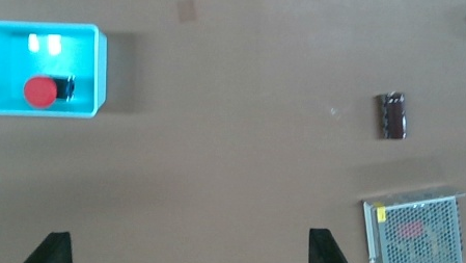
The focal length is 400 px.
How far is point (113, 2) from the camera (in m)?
0.54
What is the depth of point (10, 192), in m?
0.56
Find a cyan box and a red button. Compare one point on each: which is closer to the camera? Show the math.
Cyan box: pixel (15, 51), depth ≈ 53.4 cm
Red button: pixel (40, 90), depth ≈ 46.8 cm
Comparison: 46.8 < 53.4
Closer: red button
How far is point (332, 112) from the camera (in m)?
0.56
